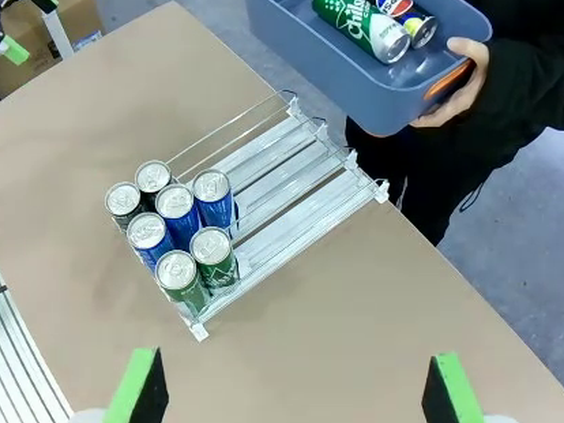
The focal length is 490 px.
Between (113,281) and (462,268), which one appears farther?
(462,268)

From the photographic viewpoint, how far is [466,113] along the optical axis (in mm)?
571

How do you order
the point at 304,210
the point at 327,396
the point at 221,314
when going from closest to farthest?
the point at 327,396
the point at 221,314
the point at 304,210

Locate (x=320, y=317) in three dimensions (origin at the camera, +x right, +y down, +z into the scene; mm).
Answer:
(57, 154, 705)

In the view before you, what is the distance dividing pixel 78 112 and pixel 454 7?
70.5cm

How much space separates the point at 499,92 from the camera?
535 millimetres

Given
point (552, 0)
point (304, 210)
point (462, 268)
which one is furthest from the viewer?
point (462, 268)

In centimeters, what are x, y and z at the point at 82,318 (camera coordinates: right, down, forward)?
(-31.0, 16.4, 70.8)

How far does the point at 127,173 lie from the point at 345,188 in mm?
375

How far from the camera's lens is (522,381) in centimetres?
64.9

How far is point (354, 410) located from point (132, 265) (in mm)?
402

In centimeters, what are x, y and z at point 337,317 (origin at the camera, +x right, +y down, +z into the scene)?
(8.1, 15.4, 70.5)

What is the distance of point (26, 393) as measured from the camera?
0.775 m

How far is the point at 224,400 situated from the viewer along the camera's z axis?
0.651m

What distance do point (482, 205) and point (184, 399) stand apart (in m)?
1.511

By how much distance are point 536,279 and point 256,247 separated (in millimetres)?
1367

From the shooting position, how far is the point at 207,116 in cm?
88.1

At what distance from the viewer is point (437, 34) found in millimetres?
594

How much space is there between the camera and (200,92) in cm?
90.8

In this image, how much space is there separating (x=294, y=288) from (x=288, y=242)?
2.97 inches

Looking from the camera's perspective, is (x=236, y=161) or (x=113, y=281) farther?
(x=236, y=161)

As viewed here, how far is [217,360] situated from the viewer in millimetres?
678

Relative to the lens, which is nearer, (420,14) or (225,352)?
(420,14)
